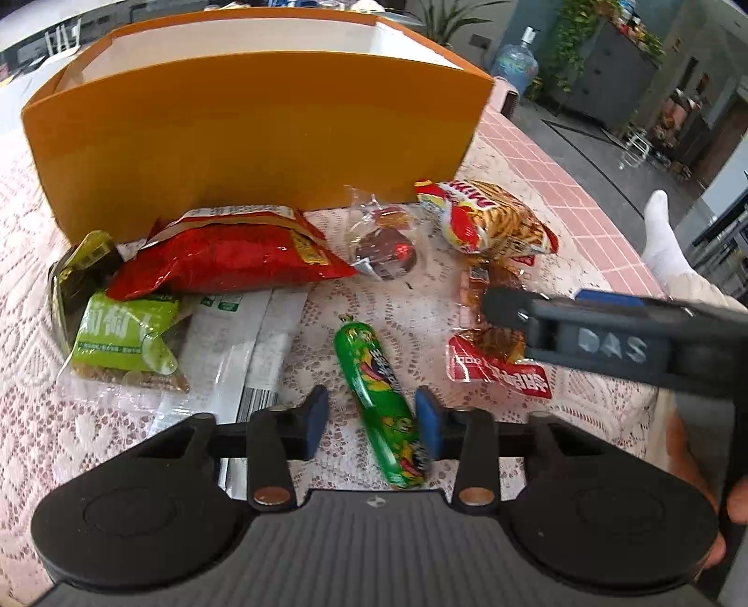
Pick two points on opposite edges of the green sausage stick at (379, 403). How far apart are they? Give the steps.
True span ≈ 2.0 cm
Edges: (360, 410), (401, 395)
Apparent span = √((401 − 360)² + (410 − 395)²) = 44 px
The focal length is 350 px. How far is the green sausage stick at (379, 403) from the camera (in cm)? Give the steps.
Depth = focal length × true span ÷ apparent span = 350 × 2.0 ÷ 44 = 15.9 cm
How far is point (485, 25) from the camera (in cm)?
160.9
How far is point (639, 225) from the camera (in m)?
1.41
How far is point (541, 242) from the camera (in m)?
0.23
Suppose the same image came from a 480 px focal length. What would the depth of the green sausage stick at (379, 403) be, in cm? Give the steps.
Depth = focal length × true span ÷ apparent span = 480 × 2.0 ÷ 44 = 21.8 cm
